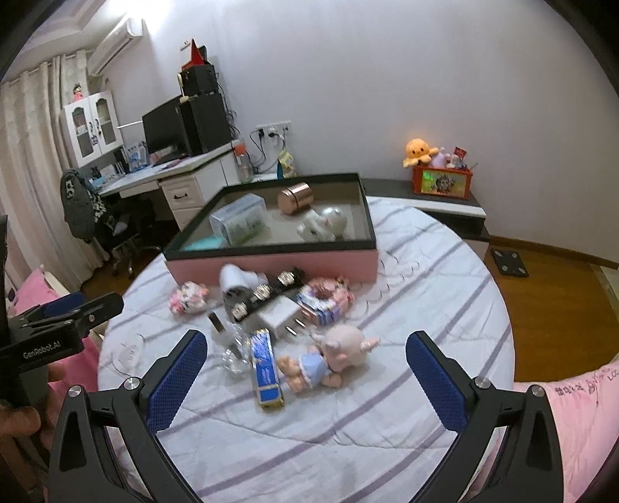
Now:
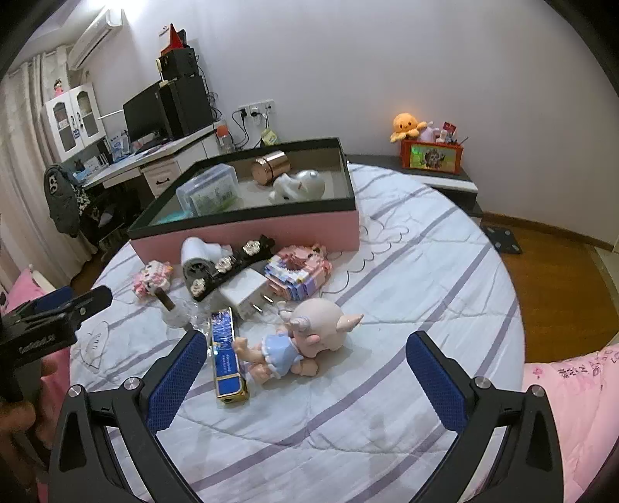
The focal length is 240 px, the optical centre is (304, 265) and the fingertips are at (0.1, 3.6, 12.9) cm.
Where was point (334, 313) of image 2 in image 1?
[358, 337]
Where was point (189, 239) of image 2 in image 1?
[227, 266]
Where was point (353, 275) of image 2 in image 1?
[371, 304]
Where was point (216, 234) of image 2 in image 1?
[252, 263]
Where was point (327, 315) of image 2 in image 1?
[353, 338]
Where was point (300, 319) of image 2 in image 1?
[333, 341]
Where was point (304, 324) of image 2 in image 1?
[336, 345]
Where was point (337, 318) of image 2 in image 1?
[360, 340]
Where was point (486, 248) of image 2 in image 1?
[486, 281]
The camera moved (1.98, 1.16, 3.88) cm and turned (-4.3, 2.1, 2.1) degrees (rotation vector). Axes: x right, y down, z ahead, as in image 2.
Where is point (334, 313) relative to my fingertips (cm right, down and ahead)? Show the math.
In image 1: (358, 337)
Lens distortion: too large to triangulate
Depth: about 15.7 cm
Right of the camera = (x - centre x) * depth / focal length = (334 - 304) * 15.7 / 240 = 2.0 cm
Down from the camera = (y - centre y) * depth / focal length = (313 - 265) * 15.7 / 240 = 3.1 cm
From the fingertips = (right, down, depth) - fingertips = (2.0, 3.1, 15.7) - (0.1, 3.6, 12.9) = (1.9, -0.5, 2.8) cm
Would the fingertips close on that exact spot? no
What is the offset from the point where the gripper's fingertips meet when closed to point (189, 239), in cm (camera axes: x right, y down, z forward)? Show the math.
In image 1: (227, 266)
Lens distortion: too large to triangulate
Depth: about 22.5 cm
Right of the camera: about -11.8 cm
Down from the camera: about -2.7 cm
From the fingertips = (right, down, depth) - fingertips = (-11.8, -2.7, 22.5) - (0.1, 3.6, 12.9) = (-11.9, -6.3, 9.6) cm
Would the fingertips close on that exact spot? no
